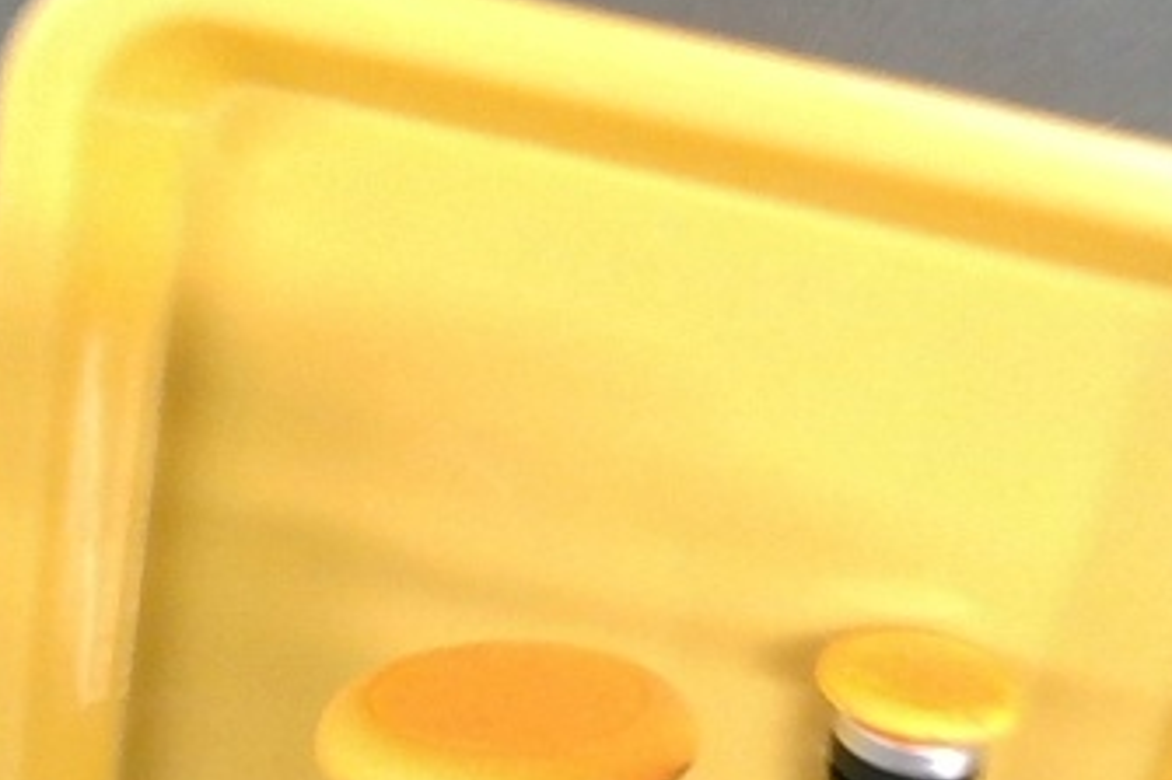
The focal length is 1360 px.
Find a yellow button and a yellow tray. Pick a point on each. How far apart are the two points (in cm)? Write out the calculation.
Yellow button: at (509, 750), depth ~ 12.8 cm
Yellow tray: at (421, 313), depth ~ 26.7 cm
Offset across the image ~ 6.9 cm
Depth offset = 26.7 - 12.8 = 13.9 cm
Total distance = sqrt(offset across the image**2 + depth offset**2) = sqrt(6.9**2 + 13.9**2) = 15.5 cm
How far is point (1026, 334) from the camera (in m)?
0.261
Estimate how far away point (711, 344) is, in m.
0.265
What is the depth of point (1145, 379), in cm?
26.2
